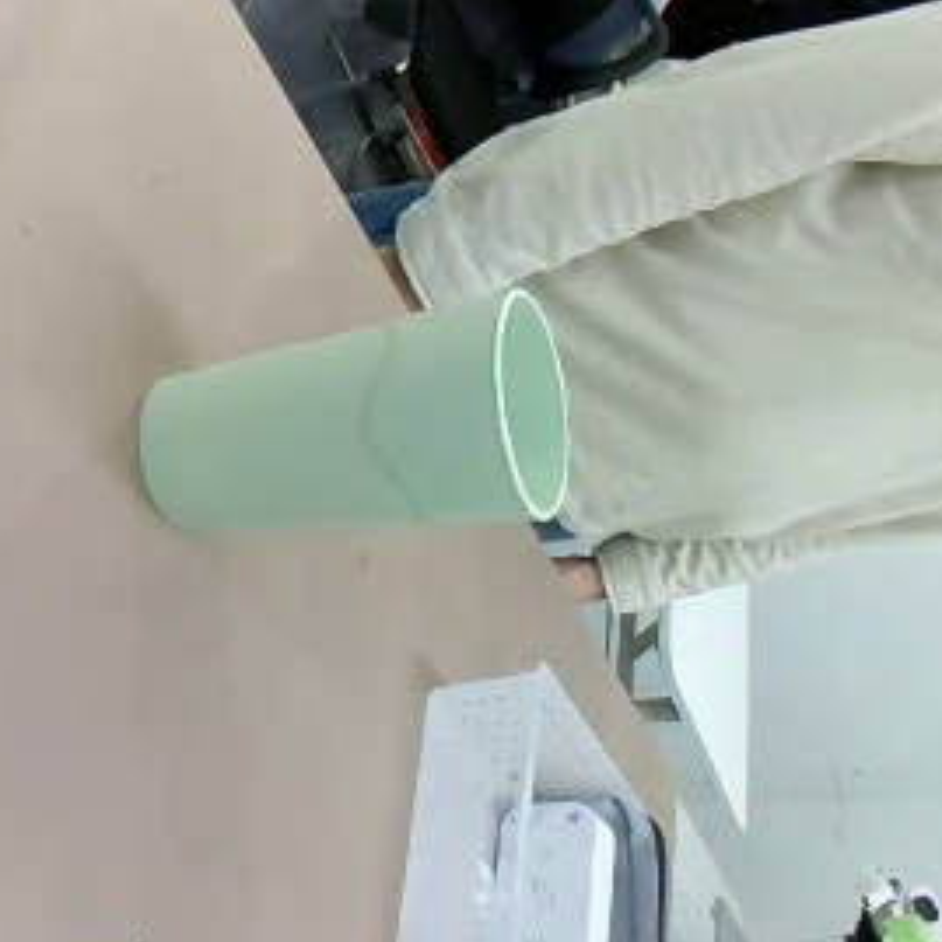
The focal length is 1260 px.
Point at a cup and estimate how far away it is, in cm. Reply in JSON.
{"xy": [355, 435], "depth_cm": 45.7}
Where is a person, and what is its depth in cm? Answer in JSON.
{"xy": [863, 281], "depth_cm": 82.6}
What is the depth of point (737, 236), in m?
0.83
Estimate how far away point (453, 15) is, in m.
2.47
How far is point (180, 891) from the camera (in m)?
0.50
